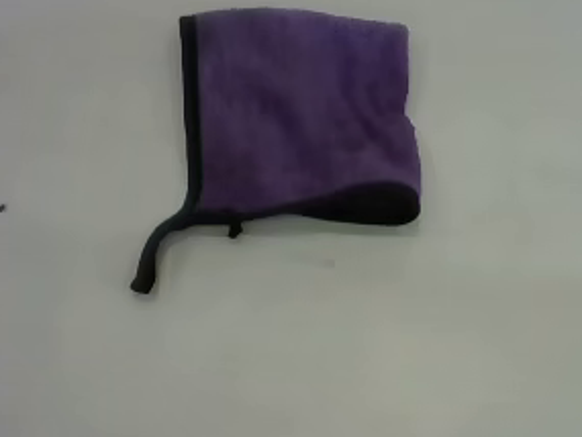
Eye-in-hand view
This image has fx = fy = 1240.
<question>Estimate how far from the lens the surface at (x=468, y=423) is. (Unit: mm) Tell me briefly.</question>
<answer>Measured from the camera, the surface at (x=468, y=423) is 509 millimeters away.</answer>
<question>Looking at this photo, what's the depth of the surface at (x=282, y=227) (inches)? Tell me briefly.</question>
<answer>From the lens, the surface at (x=282, y=227) is about 22.3 inches away.</answer>
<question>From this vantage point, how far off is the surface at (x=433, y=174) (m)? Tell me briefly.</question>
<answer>The distance from the camera to the surface at (x=433, y=174) is 0.581 meters.</answer>
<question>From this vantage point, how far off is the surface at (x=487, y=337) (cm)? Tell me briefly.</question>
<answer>From the lens, the surface at (x=487, y=337) is about 53.1 centimeters away.</answer>
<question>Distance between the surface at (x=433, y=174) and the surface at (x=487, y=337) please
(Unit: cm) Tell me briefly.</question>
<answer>The straight-line distance between the surface at (x=433, y=174) and the surface at (x=487, y=337) is 9.0 centimeters.</answer>
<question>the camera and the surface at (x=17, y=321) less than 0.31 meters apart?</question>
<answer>No.</answer>
